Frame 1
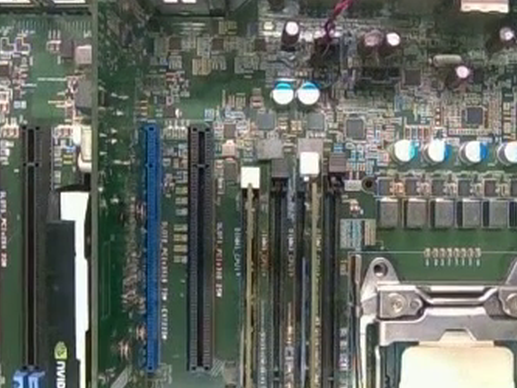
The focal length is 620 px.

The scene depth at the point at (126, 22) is 7.4 inches.
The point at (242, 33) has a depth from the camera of 9.2 inches.
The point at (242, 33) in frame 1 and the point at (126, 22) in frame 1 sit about 2.2 inches from each other.
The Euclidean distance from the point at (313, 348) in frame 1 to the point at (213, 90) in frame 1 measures 4.1 inches.
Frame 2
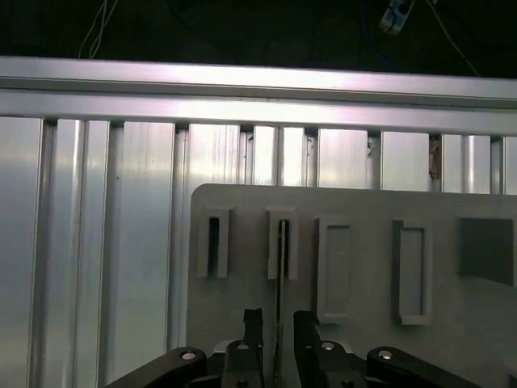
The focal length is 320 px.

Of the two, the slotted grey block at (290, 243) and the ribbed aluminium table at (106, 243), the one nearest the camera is the slotted grey block.
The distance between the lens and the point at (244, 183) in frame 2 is 7.8 inches.
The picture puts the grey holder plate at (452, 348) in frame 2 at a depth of 7.4 inches.
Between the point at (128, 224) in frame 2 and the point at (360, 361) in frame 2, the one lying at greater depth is the point at (128, 224) in frame 2.
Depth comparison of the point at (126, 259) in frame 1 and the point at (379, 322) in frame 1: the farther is the point at (379, 322) in frame 1.
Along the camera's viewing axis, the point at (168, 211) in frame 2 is 7.6 inches out.
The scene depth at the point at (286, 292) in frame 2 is 7.3 inches.
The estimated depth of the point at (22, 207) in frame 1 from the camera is 9.1 inches.
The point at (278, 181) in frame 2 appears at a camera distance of 7.8 inches.
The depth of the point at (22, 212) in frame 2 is 7.5 inches.
